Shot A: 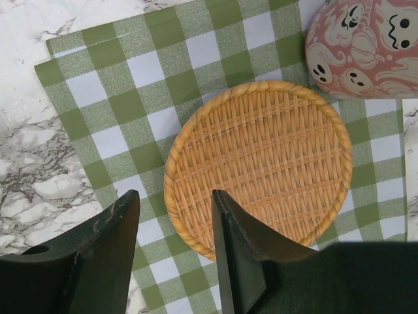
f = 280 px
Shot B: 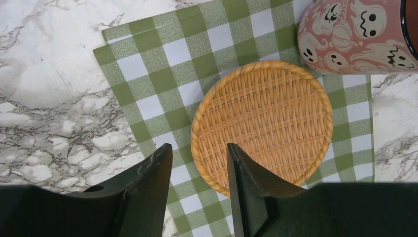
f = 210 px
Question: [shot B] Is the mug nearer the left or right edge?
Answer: right

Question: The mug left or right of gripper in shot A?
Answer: right

